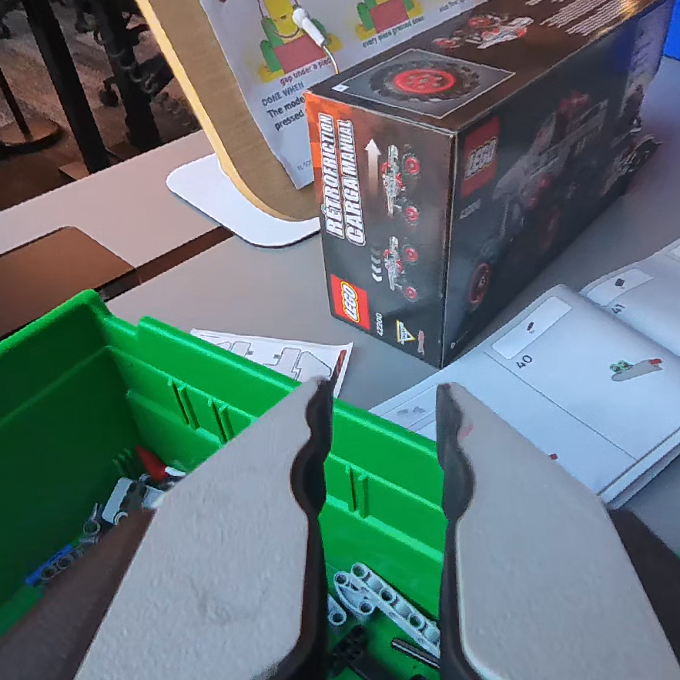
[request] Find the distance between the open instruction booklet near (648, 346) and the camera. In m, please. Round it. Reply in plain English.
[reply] 0.34 m, roughly.
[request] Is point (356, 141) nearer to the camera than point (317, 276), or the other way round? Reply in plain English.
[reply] Point (356, 141) sits closer.
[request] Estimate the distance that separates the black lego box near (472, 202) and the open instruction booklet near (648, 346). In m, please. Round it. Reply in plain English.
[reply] Straight line: 0.13 m.
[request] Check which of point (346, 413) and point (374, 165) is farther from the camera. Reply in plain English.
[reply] It's point (374, 165).
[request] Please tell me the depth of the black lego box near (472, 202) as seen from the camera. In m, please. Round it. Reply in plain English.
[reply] Roughly 0.32 m.
